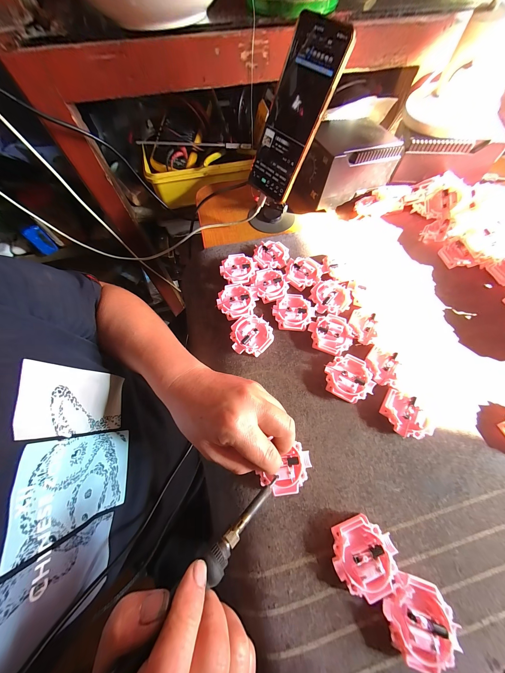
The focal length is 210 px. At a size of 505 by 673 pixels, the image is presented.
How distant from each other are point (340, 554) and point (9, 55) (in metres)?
0.651

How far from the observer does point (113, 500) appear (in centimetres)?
24.1

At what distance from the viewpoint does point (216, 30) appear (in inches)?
11.25

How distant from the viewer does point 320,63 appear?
0.239 metres

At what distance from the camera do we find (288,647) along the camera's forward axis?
6.86 inches

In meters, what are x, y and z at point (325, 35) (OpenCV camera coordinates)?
(0.077, -0.320, 0.228)

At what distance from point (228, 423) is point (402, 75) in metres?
0.623

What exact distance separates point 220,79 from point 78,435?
50.7 centimetres

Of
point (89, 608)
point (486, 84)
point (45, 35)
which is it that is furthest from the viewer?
point (486, 84)

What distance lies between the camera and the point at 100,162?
37.0cm

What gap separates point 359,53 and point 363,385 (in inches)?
19.67

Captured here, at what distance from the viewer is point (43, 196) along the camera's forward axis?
512 millimetres

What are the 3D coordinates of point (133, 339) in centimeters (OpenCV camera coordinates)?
(-14.1, 0.3, 25.4)

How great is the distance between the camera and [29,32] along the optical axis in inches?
10.15

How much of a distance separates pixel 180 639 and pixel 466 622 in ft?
0.793

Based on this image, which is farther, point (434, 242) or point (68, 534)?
point (434, 242)

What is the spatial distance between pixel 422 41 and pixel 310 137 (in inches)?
12.25

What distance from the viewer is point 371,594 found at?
178mm

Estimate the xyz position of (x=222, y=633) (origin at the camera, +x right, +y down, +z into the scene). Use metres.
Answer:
(-0.018, 0.179, 0.129)

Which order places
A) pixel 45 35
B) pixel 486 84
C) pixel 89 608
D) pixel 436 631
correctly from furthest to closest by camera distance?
pixel 486 84
pixel 45 35
pixel 89 608
pixel 436 631

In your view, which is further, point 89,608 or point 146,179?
point 146,179

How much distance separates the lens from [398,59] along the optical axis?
353mm
